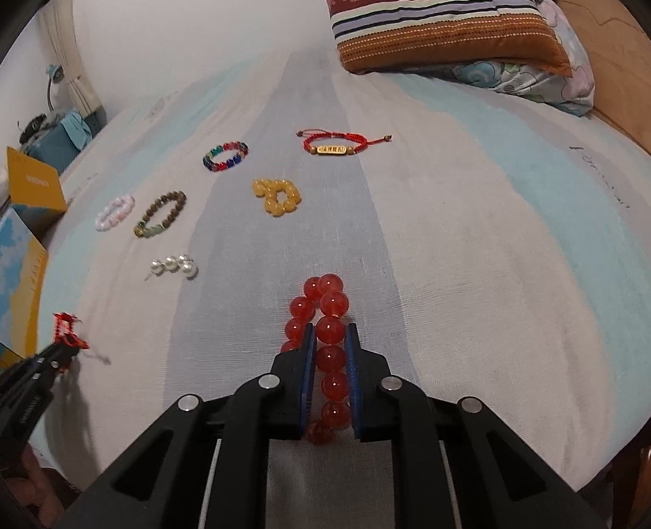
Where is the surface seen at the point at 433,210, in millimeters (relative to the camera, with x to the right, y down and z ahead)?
(81, -41, 182)

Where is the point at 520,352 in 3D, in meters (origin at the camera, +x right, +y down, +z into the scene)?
(0.107, 0.048, 0.108)

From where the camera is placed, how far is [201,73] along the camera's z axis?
0.854 meters

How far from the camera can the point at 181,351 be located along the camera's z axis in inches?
5.43

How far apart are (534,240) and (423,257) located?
96mm

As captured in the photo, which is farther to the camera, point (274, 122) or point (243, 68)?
point (243, 68)

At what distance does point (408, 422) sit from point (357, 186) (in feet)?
0.612

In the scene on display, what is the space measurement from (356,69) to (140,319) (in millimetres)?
778

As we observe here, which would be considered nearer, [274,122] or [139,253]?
[139,253]

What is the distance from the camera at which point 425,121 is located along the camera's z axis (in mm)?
294

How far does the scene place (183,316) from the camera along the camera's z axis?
15.3 cm

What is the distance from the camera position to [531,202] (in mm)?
174

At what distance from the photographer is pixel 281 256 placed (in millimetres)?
174

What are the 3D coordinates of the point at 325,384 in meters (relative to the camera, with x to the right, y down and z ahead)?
(0.000, 0.051, 0.103)

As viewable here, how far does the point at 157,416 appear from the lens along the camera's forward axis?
11.2 cm

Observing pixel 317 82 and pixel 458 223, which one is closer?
pixel 458 223

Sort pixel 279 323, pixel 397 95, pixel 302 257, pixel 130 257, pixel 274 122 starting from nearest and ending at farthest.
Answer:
pixel 279 323
pixel 302 257
pixel 130 257
pixel 274 122
pixel 397 95

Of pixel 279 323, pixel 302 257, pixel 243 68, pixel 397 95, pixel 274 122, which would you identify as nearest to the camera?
pixel 279 323

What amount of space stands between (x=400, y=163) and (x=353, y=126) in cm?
11.1

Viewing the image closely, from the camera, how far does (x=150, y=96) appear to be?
0.857 meters

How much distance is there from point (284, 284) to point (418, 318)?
8.2cm

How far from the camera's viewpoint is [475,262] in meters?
0.149

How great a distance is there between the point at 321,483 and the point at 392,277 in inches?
4.74
